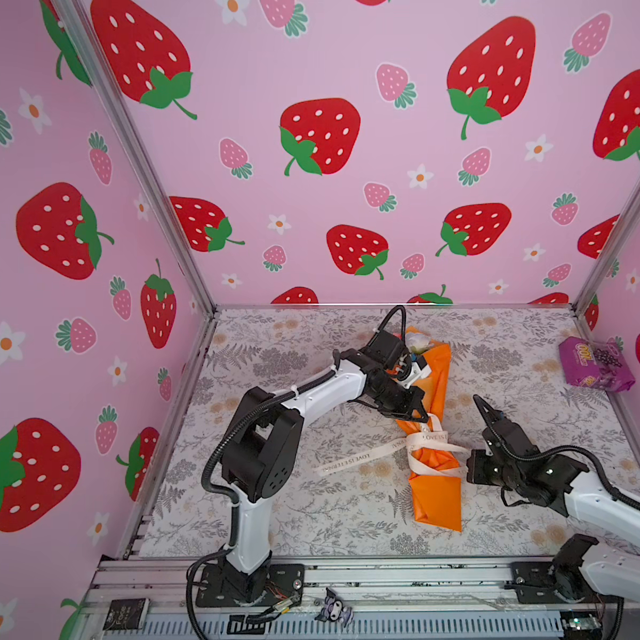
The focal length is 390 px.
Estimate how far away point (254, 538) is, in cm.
60.5
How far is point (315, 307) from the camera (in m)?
1.270
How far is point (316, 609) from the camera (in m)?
0.725
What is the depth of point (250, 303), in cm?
127.7
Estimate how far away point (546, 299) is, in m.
1.267
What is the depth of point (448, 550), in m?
0.797
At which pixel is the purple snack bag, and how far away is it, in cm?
(594, 365), 102.1 cm
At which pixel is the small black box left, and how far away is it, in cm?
(122, 614), 70.6 cm
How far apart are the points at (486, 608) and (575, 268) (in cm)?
93.6
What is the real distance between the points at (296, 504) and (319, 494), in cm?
5.3
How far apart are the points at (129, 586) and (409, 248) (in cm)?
101.7
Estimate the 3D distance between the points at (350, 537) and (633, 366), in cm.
83.5
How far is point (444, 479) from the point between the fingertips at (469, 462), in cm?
7.2
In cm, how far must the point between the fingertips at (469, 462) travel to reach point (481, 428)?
13.6
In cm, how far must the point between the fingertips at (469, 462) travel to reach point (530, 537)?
19.1
